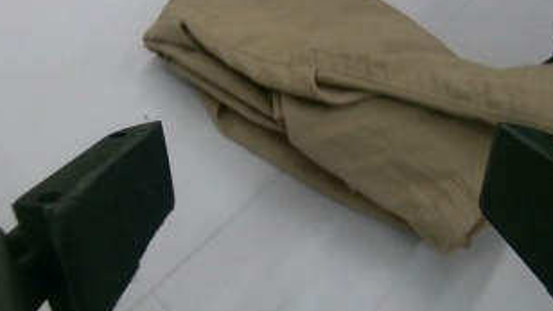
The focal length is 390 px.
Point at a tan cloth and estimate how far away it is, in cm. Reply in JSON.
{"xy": [336, 88], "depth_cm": 19.9}
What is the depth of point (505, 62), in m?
0.320
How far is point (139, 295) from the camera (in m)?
0.192
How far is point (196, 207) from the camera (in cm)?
22.2
